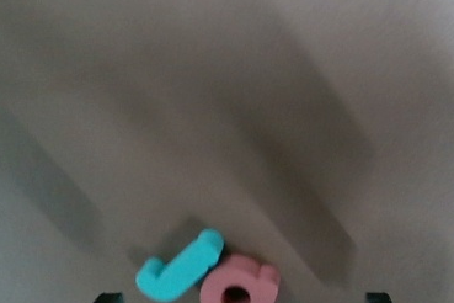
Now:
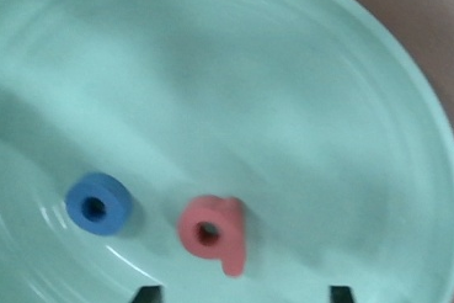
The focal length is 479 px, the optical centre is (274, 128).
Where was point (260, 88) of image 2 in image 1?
out of view
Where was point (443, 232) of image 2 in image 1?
out of view
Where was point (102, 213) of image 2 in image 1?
out of view
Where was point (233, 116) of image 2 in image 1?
out of view
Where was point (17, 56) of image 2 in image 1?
out of view
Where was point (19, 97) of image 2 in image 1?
out of view
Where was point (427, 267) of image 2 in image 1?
out of view
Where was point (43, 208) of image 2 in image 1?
out of view
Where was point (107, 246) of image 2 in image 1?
out of view
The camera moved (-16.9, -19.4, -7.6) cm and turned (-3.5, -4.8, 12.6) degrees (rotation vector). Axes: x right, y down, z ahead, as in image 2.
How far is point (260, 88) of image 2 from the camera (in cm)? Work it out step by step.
Match in image 1: out of view, so can't triangulate
Estimated depth ≈ 16.5 cm
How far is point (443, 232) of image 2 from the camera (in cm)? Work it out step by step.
Match in image 1: out of view, so can't triangulate
Estimated depth ≈ 15.7 cm
